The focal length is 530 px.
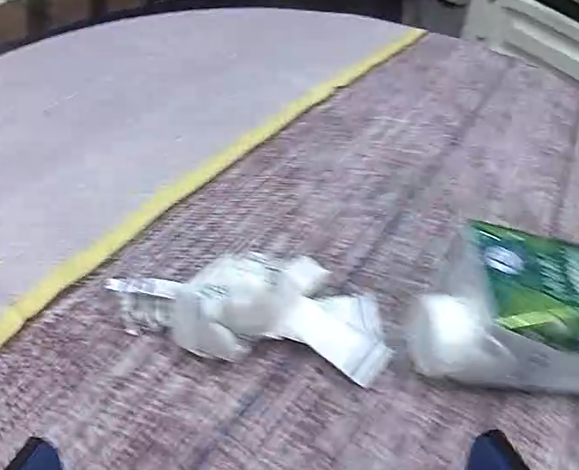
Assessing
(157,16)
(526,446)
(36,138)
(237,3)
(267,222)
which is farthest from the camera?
(237,3)

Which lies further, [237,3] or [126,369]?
[237,3]

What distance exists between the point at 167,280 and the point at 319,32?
1.020 ft

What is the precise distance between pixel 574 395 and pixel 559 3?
2.583 ft

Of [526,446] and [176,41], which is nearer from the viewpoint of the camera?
[526,446]

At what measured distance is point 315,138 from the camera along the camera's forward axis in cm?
30.0

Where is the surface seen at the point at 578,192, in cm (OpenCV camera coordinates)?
(18.9, -3.2, 30.9)

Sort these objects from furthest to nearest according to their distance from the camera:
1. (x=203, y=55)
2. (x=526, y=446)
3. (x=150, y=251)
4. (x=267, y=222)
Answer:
(x=203, y=55), (x=267, y=222), (x=150, y=251), (x=526, y=446)

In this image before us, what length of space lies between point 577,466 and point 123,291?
189mm

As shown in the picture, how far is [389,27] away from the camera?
479 millimetres

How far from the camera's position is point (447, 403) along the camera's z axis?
180 millimetres

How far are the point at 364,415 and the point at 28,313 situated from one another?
13.1 centimetres

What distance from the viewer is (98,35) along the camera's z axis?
0.385 metres

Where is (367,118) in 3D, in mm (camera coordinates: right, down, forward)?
(50, -75, 328)

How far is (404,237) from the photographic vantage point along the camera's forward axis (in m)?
0.246

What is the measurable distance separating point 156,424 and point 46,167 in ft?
0.517

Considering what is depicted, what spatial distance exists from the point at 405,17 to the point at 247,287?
4.578ft

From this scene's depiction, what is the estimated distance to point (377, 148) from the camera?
0.302 meters

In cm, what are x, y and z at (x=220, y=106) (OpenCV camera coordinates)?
(-4.1, -7.9, 31.4)

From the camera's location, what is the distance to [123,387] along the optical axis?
16.7 cm

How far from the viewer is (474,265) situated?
0.567 ft

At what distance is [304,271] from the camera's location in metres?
0.199

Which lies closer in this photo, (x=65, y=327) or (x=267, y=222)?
(x=65, y=327)
